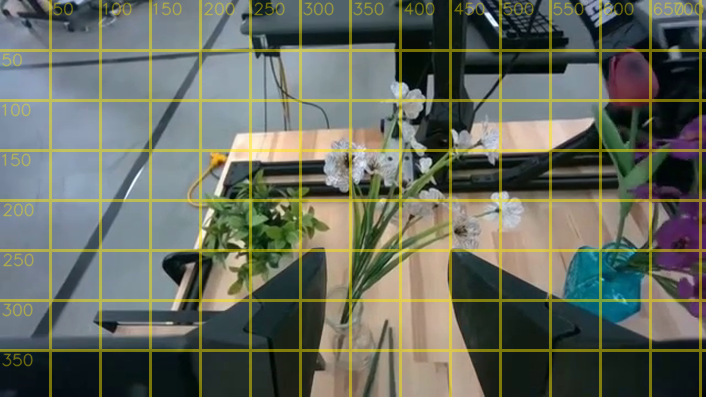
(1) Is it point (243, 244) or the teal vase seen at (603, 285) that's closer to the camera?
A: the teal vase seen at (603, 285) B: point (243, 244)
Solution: A
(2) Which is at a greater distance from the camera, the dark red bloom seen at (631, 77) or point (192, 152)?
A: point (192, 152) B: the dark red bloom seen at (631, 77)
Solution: A
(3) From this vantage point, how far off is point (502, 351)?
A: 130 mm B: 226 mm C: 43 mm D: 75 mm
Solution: D
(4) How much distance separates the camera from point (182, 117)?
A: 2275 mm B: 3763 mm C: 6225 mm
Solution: A
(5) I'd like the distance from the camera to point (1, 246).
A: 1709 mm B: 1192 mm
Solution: A
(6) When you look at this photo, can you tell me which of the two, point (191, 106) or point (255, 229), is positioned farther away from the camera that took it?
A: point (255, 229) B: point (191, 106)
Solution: B
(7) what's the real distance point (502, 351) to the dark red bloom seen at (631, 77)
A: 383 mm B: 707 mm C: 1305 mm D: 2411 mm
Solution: A
